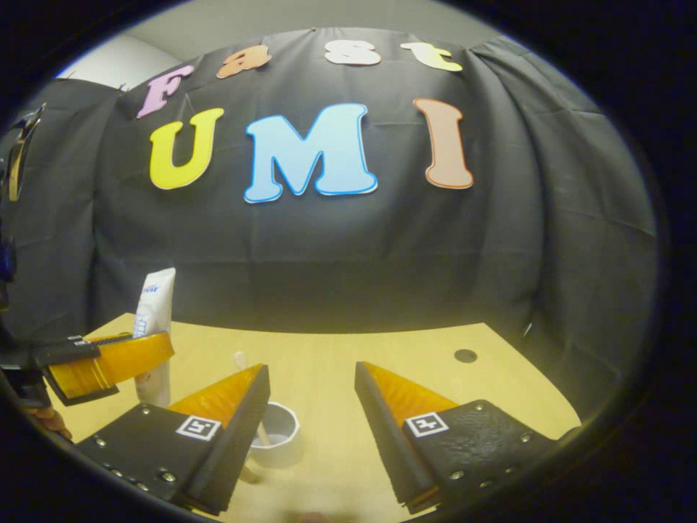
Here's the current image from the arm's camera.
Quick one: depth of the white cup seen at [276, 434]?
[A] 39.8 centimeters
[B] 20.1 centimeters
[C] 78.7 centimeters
[B] 20.1 centimeters
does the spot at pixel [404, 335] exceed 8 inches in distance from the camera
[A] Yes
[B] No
[A] Yes
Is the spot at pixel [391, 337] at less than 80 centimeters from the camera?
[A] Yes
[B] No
[A] Yes
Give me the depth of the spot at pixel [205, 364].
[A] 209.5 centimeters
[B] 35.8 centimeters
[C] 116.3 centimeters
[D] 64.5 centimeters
[B] 35.8 centimeters
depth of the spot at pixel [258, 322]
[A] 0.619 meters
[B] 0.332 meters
[A] 0.619 meters
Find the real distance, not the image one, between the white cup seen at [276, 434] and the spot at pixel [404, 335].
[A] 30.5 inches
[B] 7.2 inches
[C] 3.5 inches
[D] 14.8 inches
[D] 14.8 inches
